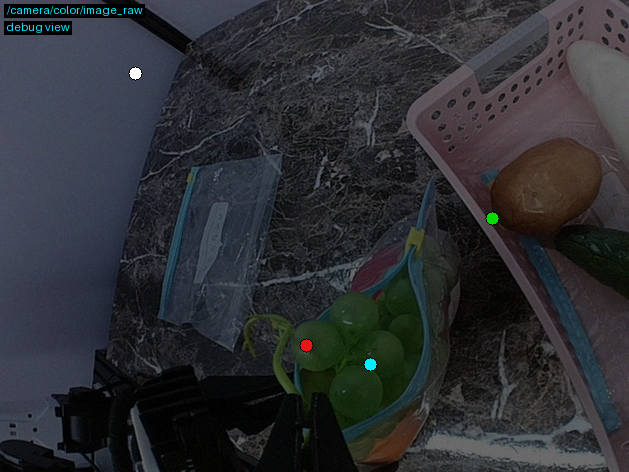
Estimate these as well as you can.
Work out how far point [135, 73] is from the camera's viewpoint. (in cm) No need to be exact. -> 62 cm
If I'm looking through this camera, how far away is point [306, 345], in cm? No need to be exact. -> 12 cm
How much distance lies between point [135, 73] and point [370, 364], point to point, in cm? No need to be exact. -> 76 cm
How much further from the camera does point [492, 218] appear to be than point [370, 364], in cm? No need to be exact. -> 12 cm
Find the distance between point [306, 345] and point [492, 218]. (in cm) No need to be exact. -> 19 cm
